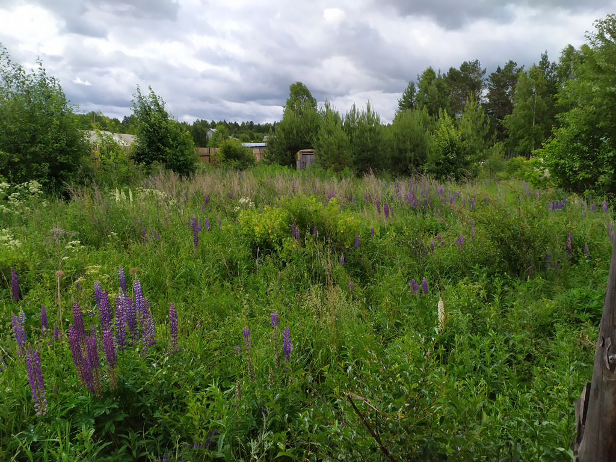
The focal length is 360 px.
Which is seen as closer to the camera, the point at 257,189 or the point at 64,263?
the point at 64,263

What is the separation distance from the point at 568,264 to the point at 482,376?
7.43 feet

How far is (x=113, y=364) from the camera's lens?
1.85m

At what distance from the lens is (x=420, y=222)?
6.03 meters

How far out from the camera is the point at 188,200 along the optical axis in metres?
7.52

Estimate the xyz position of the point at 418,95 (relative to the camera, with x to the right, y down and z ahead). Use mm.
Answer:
(8371, -10241, 27359)

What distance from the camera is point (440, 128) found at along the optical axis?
16016 millimetres

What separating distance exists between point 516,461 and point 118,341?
2045mm

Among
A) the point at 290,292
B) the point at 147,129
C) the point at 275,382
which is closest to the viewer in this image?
the point at 275,382

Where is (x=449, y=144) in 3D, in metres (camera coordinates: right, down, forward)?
(5.61, -3.43, 14.34)

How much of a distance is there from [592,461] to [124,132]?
57.8 metres

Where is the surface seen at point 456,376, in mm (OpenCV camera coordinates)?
(965, 945, 2338)

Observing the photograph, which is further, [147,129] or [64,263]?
[147,129]

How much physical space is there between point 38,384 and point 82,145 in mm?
9583

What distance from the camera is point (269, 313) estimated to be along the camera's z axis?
3.29 metres

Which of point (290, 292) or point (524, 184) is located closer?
point (290, 292)

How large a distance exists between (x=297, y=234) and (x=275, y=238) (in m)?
0.38

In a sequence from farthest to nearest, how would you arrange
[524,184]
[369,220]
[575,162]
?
1. [524,184]
2. [575,162]
3. [369,220]

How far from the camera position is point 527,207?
4.30 meters

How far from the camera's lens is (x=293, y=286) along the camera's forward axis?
3885 millimetres

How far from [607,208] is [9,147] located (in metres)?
12.8

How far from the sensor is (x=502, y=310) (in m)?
3.33

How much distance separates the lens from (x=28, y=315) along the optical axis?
320cm
